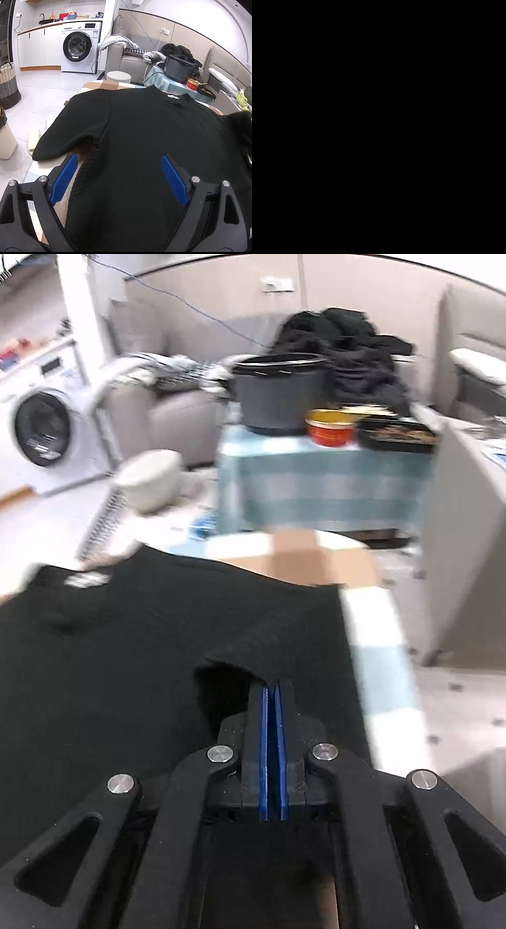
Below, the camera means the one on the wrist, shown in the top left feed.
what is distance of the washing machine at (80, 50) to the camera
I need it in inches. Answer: 61.8 in
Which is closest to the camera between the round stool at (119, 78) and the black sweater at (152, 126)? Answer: the black sweater
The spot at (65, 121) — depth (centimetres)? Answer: 24.3 cm
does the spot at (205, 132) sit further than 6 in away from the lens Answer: yes
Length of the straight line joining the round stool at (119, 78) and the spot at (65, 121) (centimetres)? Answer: 120.8 cm
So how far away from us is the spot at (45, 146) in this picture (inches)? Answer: 7.9 in
